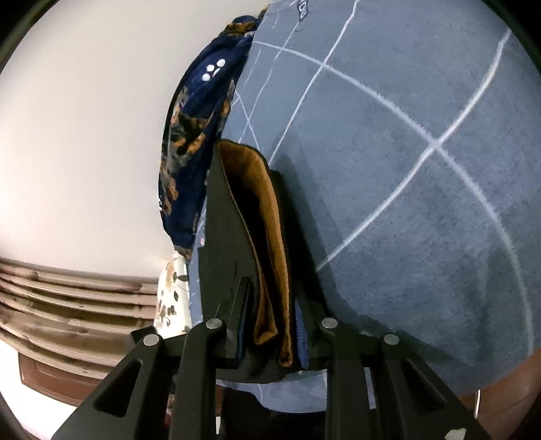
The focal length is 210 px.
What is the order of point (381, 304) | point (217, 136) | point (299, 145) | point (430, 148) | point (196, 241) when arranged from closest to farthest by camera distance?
1. point (430, 148)
2. point (381, 304)
3. point (299, 145)
4. point (217, 136)
5. point (196, 241)

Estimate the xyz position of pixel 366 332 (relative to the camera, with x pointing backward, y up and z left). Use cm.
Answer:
(-8.8, -5.2, -4.9)

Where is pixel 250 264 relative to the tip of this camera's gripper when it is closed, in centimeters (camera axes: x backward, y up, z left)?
(1.5, 1.8, 1.2)

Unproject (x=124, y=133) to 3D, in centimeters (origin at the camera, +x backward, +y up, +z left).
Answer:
(-51.9, 32.6, 49.0)

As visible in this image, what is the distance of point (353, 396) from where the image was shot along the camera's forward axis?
4.2 centimetres

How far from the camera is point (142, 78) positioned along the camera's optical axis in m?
0.401

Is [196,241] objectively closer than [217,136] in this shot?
No

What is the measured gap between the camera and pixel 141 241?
95.5 cm

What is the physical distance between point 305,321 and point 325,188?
8.3 cm

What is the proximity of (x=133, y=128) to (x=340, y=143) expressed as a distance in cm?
69.5

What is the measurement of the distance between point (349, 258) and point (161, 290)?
46.68 inches

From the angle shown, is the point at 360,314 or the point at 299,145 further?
the point at 299,145

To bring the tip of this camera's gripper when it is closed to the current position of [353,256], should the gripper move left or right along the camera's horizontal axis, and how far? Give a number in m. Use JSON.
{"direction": "right", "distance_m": 0.043}

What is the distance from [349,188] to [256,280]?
0.072 meters

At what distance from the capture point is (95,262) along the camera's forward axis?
38.09 inches

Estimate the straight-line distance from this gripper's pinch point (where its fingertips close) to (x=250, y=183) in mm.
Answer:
78

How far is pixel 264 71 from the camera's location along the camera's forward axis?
24.2 centimetres

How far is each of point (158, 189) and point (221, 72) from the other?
54.2 centimetres

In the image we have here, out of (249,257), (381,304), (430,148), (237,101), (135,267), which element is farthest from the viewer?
(135,267)

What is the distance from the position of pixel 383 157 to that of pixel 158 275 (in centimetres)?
144.1

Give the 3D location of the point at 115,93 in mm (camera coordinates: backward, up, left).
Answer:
(-400, 421, 476)

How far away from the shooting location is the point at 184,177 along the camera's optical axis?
51.5 centimetres

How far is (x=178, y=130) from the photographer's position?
44.2cm

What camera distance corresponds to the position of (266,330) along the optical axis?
0.098 meters

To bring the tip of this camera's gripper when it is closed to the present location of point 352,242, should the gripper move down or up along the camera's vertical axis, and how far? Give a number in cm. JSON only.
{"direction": "up", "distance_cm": 3.0}

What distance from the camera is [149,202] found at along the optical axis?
0.781 m

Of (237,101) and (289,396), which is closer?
(289,396)
